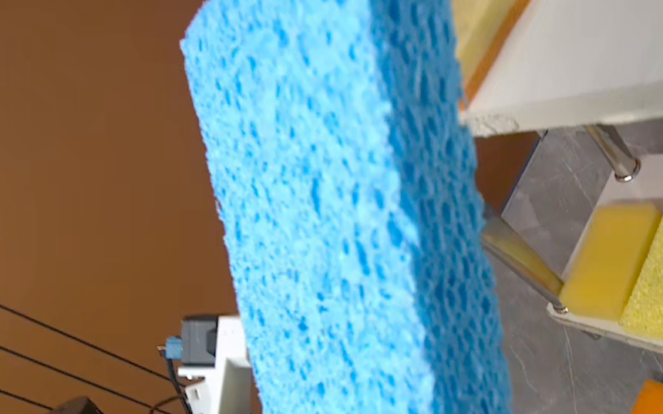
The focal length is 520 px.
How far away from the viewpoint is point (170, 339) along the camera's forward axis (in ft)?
1.199

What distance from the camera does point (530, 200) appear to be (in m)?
0.750

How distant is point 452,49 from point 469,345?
43mm

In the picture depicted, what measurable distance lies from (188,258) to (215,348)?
0.341m

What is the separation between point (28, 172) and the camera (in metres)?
0.619

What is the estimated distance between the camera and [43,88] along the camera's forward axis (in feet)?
2.048

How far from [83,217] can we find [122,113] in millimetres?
112

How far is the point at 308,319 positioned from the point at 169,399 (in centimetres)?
61.5

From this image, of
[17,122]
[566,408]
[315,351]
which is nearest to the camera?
[315,351]

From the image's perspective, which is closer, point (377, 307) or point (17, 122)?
point (377, 307)

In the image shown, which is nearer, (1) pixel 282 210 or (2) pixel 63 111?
(1) pixel 282 210

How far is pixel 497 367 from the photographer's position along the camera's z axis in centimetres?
8.0

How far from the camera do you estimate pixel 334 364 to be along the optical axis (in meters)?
0.097

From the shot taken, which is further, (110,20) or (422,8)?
(110,20)

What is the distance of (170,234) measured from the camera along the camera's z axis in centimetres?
66.9

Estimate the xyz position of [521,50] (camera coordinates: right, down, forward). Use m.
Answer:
(0.099, -0.076, 0.266)

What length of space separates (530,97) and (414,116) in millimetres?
180

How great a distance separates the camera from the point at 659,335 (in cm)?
38.0

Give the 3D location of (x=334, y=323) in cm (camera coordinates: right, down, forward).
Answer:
(0.1, 2.0, 9.5)

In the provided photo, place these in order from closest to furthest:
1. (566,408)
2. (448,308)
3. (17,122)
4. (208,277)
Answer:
1. (448,308)
2. (566,408)
3. (17,122)
4. (208,277)

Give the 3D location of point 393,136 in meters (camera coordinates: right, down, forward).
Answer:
(0.009, -0.009, 0.075)

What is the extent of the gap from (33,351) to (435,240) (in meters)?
0.648

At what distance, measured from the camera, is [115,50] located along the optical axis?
64.8 centimetres
